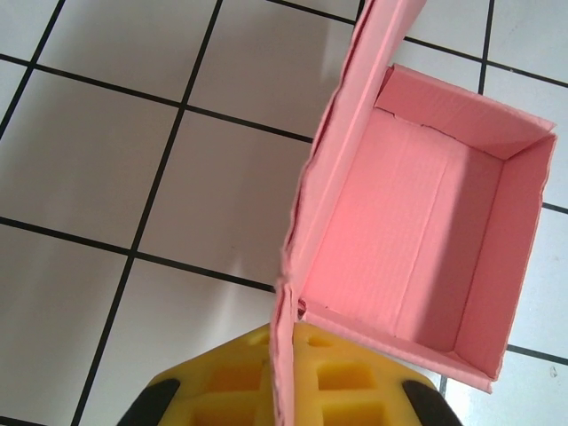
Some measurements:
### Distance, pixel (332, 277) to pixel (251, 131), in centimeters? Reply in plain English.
It comes to 11 centimeters.

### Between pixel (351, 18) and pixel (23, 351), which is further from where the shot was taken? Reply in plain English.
My answer is pixel (351, 18).

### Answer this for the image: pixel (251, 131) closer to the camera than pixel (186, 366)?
No.

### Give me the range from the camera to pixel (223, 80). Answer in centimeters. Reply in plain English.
About 24 centimeters from the camera.

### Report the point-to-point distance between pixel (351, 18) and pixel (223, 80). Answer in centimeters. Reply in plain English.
About 11 centimeters apart.

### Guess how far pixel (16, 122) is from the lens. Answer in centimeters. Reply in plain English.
It's 22 centimeters away.

